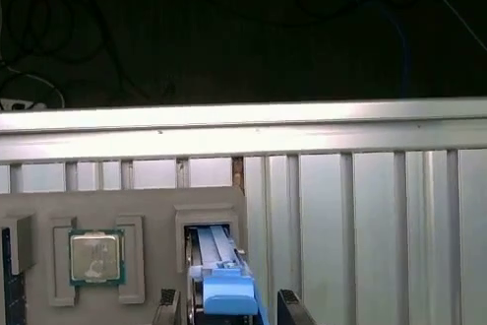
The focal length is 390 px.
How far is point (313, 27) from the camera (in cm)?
111.5
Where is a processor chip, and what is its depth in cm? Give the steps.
Position in the image: (95, 250)
Opposite edges: (96, 230), (96, 283)
Size in the image = 283 - 230 = 53 px
Real size ~ 3.5 cm
Distance = focal length * real size / size in the image = 390 * 3.5 / 53 = 25.8 cm
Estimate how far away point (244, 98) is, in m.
1.110
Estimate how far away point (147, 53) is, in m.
1.101
